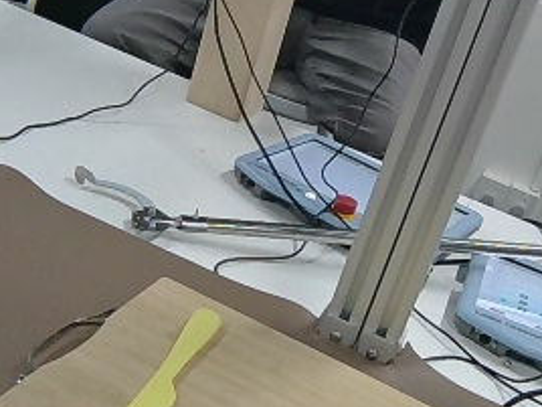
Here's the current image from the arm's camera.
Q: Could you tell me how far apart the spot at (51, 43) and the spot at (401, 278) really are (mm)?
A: Roughly 973 mm
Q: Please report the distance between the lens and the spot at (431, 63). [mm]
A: Roughly 660 mm
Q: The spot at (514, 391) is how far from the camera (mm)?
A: Roughly 965 mm
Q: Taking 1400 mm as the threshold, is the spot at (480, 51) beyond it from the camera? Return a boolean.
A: False
